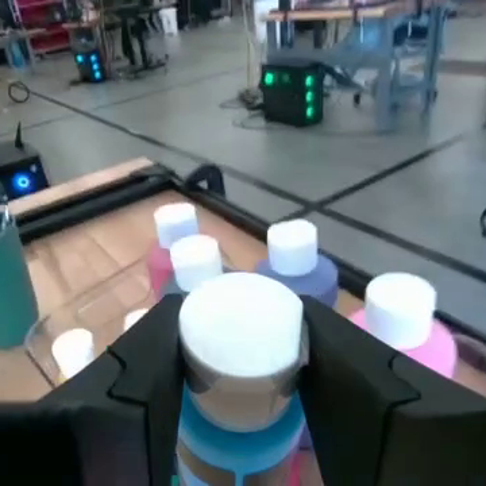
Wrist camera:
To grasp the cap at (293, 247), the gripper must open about 2.6 centimeters.
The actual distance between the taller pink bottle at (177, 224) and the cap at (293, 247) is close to 7.7 centimeters.
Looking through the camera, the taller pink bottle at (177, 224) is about 27.4 centimeters away.
